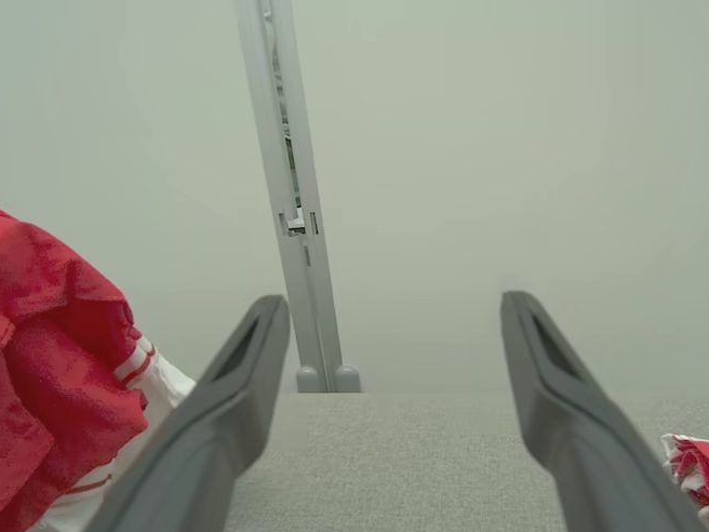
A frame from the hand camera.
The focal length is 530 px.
Pixel (289, 440) — depth (cm)?
The z-distance from the camera to pixel (289, 440) is 46.9 centimetres.
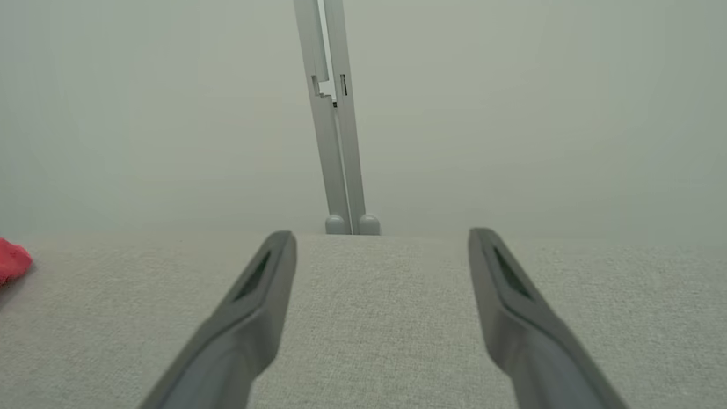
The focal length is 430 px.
Pixel (626, 228) — depth (cm)?
The z-distance from the camera to pixel (626, 228) is 73.2 centimetres.
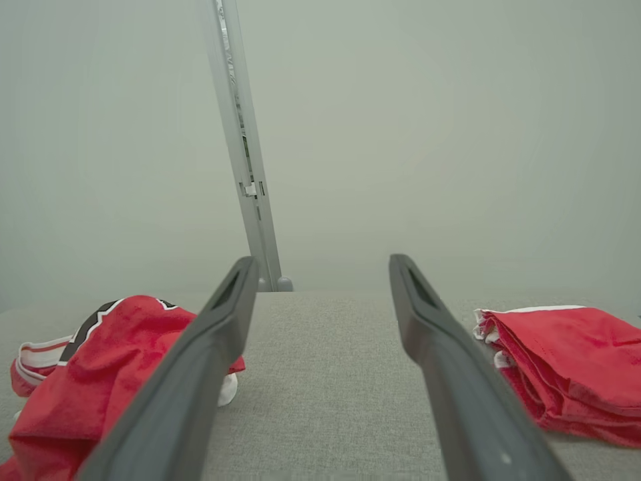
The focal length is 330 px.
Pixel (534, 309) — depth (cm)?
The z-distance from the camera to pixel (534, 309) is 36.7 centimetres.
